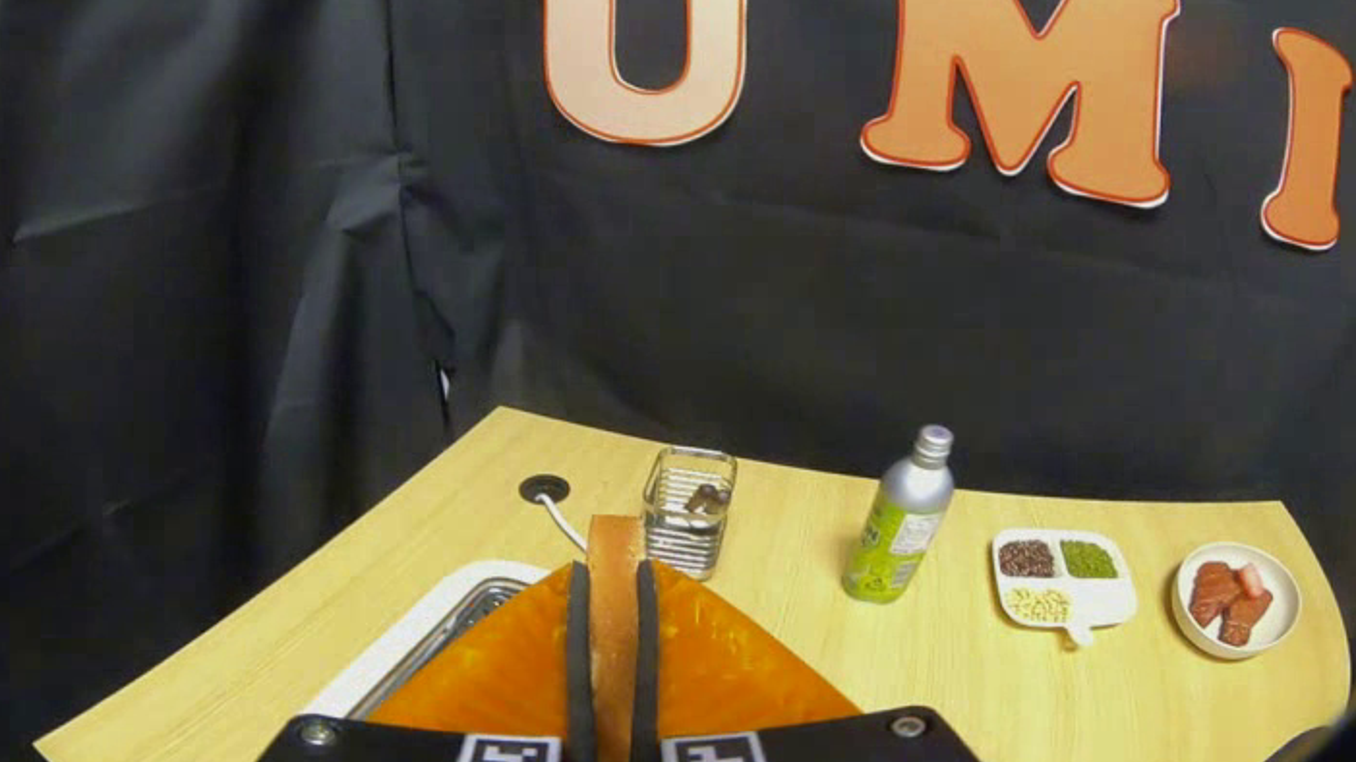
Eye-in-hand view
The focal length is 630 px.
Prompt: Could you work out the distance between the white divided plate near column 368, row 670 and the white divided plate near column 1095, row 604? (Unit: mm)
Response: roughly 596 mm

